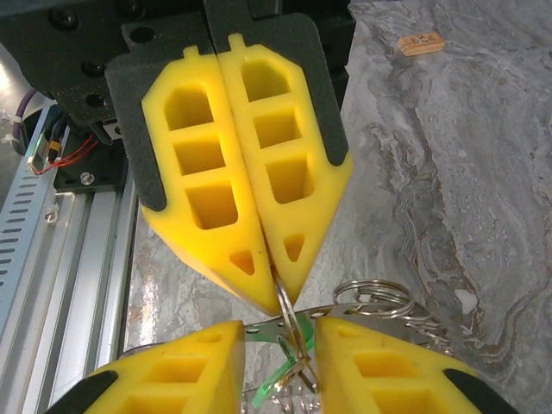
1. Could you estimate how far the point at x=339, y=219 is from the camera?
34 centimeters
2. What's the camera's distance to the desk at pixel x=449, y=172?
37 centimeters
3. The point at x=191, y=86: less than 17 centimeters from camera?
yes
4. How far apart, point to point, are the desk at pixel x=449, y=172 and the point at x=226, y=309?
28 centimeters
5. Given 60 centimeters, is the point at x=116, y=345 nearer the camera than that?
yes
6. Let me check the distance from the point at x=167, y=279 to the point at x=116, y=345.
6 centimeters
7. Calculate the distance from the point at x=191, y=86 to the point at x=123, y=274.
27 centimeters
